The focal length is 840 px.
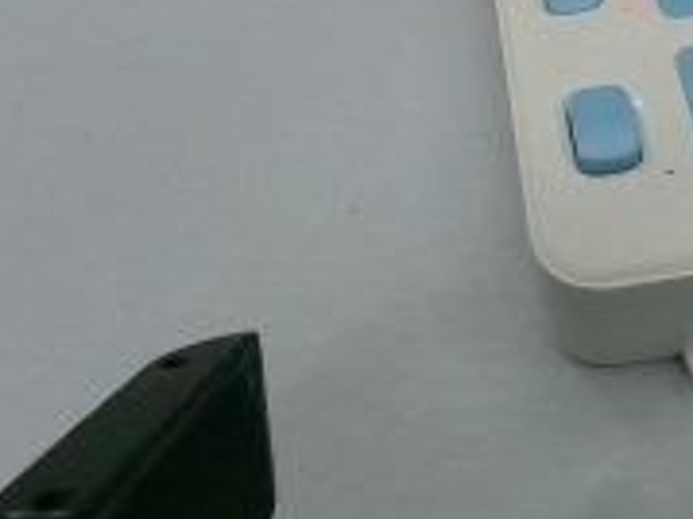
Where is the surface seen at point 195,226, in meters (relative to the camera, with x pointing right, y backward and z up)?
(-0.032, -0.200, 0.007)

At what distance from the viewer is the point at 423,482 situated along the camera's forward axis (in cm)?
14.8

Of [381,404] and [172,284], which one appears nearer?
[381,404]

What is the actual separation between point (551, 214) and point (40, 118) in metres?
0.15

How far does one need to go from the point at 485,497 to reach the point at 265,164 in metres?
0.10

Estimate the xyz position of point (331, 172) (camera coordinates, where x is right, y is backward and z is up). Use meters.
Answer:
(-0.002, -0.198, 0.020)

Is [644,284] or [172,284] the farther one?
[172,284]

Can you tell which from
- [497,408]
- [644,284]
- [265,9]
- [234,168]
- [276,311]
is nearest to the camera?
[644,284]

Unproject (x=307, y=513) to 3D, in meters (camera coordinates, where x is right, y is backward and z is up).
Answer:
(-0.006, -0.152, -0.045)

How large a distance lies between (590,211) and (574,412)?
0.122 ft

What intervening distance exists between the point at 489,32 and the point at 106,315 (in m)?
0.11

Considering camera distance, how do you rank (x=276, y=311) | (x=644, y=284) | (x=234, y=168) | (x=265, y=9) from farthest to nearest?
(x=265, y=9) > (x=234, y=168) > (x=276, y=311) > (x=644, y=284)

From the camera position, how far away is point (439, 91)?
0.20 m

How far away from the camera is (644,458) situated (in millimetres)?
137

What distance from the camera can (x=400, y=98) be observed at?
0.21 m

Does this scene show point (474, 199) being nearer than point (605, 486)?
No

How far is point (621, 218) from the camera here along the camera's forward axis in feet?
0.44

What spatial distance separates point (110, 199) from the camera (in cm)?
21.3

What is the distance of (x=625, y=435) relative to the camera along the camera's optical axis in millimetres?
141

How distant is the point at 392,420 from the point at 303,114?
0.284 feet

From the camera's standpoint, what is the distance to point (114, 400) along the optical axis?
0.09 m

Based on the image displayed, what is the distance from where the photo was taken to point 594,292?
130mm

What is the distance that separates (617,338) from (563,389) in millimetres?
17
